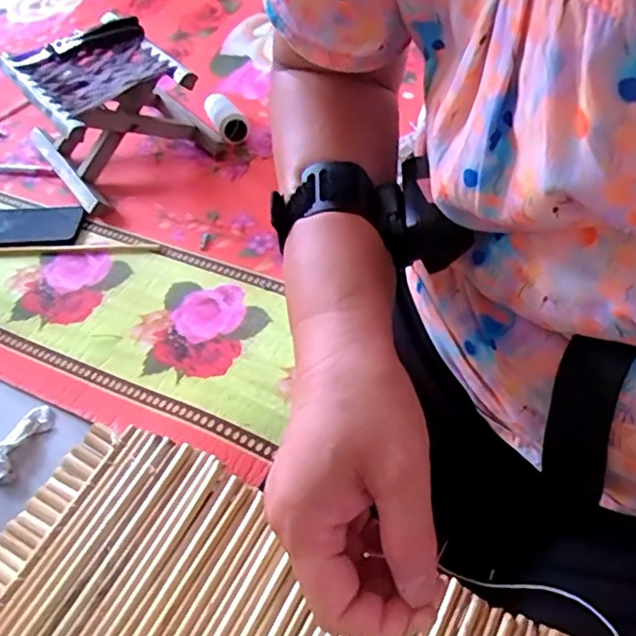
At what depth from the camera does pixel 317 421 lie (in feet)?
0.773

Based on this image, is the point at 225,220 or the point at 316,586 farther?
the point at 225,220

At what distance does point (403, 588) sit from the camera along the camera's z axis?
0.750ft

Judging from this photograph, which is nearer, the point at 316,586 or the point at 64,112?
the point at 316,586

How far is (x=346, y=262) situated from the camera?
0.272 meters

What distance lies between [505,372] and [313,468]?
0.146 m

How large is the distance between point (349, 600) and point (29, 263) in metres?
0.834

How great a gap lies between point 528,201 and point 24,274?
83.6cm

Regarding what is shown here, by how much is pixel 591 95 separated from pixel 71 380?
2.428 feet

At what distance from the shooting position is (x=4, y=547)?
333 mm

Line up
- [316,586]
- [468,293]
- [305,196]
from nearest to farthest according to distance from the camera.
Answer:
[316,586], [305,196], [468,293]

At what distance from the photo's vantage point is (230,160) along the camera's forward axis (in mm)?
1009

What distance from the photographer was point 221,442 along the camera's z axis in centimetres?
68.9

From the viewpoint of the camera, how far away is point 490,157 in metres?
0.237

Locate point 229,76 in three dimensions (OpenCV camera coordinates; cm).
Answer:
(-17.1, -46.8, 115.3)

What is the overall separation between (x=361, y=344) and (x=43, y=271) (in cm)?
78.3

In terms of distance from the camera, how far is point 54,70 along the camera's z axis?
929 mm

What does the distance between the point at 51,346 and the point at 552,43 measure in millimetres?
769

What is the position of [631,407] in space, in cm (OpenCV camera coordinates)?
(15.1, 4.3, 27.9)

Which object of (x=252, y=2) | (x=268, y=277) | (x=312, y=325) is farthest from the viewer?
(x=252, y=2)

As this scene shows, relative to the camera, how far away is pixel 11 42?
139.1 cm

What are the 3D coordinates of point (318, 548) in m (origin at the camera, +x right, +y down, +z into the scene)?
(0.000, 0.087, 0.225)

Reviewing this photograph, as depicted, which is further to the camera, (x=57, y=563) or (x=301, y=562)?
(x=57, y=563)
